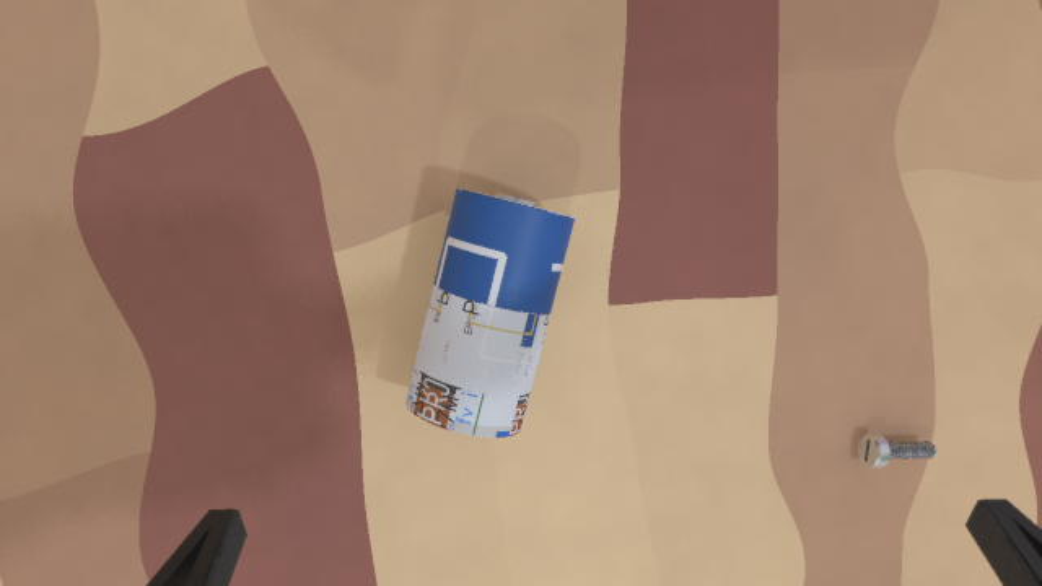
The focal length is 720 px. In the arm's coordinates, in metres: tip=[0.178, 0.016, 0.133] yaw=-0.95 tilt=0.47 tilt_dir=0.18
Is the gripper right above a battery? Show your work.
Battery: at (487, 314)
Spot straight below the gripper: (502, 369)
Gap right in the image: about -0.003 m
Gap up in the image: about 0.015 m
Image right, in the arm's axes = (cos(yaw), sin(yaw)) = (cos(-0.95), sin(-0.95)) = (0.582, -0.813)
Image up, in the arm's axes = (-sin(yaw), cos(yaw)) = (0.813, 0.582)
Move = gap right * image right + gap up * image up = -0.003 * (0.582, -0.813) + 0.015 * (0.813, 0.582) = (0.010, 0.011) m
Goal = tip + move = (0.178, 0.016) + (0.010, 0.011) = (0.188, 0.027) m
Distance to move = sqrt(0.010^2 + 0.011^2) = 0.015 m
Lined up (within 0.02 m)? 0.015 < 0.02, so yes
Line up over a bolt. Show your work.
Bolt: at (894, 450)
Spot straight below the gripper: (502, 369)
Gap right in the image: about 0.141 m
Gap up in the image: about -0.045 m
Image right, in the arm's axes = (cos(yaw), sin(yaw)) = (cos(-0.95), sin(-0.95)) = (0.582, -0.813)
Image up, in the arm's axes = (-sin(yaw), cos(yaw)) = (0.813, 0.582)
Move = gap right * image right + gap up * image up = 0.141 * (0.582, -0.813) + (-0.045) * (0.813, 0.582) = (0.045, -0.141) m
Goal = tip + move = (0.178, 0.016) + (0.045, -0.141) = (0.223, -0.125) m
Distance to move = sqrt(0.045^2 + (-0.141)^2) = 0.148 m
Lined up to begin with (within 0.02 m)? 0.148 >= 0.02, so no
